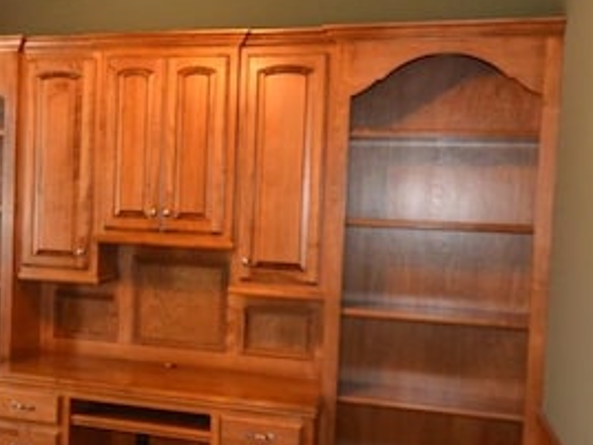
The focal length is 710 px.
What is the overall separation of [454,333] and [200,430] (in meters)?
1.20

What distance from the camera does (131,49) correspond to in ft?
10.3

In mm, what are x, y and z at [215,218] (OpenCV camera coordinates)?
(-366, -23, 3174)

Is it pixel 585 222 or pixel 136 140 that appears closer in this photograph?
pixel 585 222

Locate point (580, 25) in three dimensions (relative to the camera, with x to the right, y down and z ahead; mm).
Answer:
(955, -689, 2621)

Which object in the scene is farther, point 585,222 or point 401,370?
point 401,370

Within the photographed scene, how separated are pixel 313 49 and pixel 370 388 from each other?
1521 millimetres

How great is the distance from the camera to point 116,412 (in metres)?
3.24

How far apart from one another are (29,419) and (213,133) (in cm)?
152

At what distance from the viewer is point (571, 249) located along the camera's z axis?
2.64 metres

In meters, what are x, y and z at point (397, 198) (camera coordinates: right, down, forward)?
(0.43, -0.12, 3.37)

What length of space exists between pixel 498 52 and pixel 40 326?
252 cm

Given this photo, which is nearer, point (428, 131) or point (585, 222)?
point (585, 222)

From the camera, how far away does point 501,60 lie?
9.73 ft

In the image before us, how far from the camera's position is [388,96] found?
333cm

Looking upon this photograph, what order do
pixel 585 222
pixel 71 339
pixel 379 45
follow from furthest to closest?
pixel 71 339 > pixel 379 45 > pixel 585 222

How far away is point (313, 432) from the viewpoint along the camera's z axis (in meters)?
3.06

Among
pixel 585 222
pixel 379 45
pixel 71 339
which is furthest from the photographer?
pixel 71 339

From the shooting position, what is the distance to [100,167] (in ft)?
10.5

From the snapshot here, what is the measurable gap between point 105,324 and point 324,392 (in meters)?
1.15

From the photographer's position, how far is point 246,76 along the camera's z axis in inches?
122

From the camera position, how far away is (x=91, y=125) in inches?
126

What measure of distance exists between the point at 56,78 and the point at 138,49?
43cm
